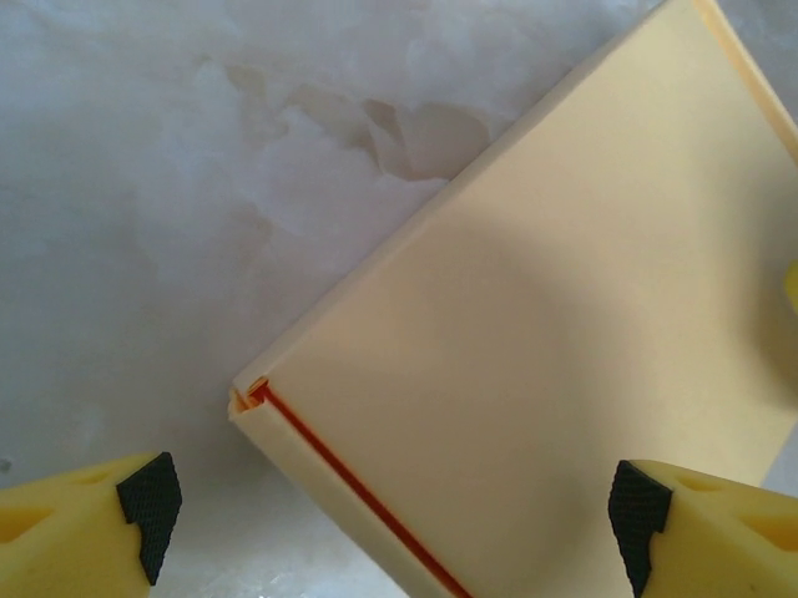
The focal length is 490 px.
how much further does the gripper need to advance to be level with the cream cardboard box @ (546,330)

2.0 centimetres or so.

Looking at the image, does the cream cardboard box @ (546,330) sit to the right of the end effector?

yep

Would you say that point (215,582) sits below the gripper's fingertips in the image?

Yep.

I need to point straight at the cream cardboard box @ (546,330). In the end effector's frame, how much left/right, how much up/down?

You'd move 3.1 centimetres to the right and 2.2 centimetres up.

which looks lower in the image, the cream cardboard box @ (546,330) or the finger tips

In the image, the finger tips appear lower than the cream cardboard box @ (546,330).

